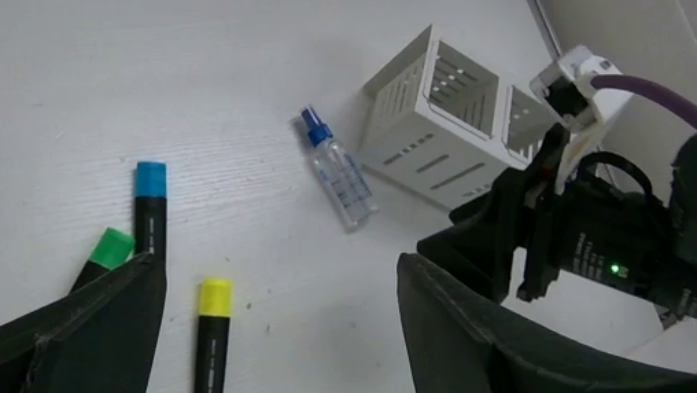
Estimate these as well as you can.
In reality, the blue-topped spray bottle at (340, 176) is 0.040 m wide.
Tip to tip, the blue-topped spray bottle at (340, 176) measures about 0.132 m.
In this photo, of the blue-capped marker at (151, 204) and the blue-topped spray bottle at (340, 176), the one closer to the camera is the blue-capped marker.
